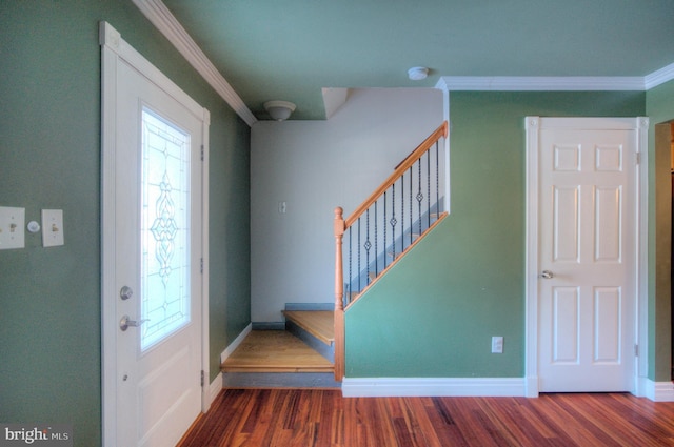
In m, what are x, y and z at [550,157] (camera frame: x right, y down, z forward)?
(1.68, -0.52, 2.49)

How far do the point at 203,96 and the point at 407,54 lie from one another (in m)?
1.44

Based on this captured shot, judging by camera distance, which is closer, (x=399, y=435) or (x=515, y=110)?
(x=399, y=435)

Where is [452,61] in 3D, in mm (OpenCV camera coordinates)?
(791, -1113, 2176)

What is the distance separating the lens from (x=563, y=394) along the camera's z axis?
2502 millimetres

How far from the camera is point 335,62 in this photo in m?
2.18

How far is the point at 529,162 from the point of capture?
249cm

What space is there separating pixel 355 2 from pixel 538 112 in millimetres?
1790

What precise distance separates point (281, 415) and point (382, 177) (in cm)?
241

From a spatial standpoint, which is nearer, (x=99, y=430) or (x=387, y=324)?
(x=99, y=430)

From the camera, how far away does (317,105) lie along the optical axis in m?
3.05

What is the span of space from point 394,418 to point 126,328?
5.96ft

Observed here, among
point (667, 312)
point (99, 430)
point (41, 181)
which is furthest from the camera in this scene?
point (667, 312)

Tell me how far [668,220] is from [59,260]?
148 inches

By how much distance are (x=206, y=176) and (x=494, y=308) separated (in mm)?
2433

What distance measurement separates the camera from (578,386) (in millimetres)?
2506

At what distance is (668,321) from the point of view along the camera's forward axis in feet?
8.07

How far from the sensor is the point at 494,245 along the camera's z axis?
8.29 ft

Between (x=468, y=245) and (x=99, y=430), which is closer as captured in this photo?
(x=99, y=430)

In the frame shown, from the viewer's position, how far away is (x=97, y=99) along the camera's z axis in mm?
1284

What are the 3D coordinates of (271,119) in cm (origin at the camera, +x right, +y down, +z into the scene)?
(-72, -114, 348)

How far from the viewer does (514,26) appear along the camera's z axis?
1770mm

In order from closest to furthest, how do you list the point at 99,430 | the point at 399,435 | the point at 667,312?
the point at 99,430, the point at 399,435, the point at 667,312
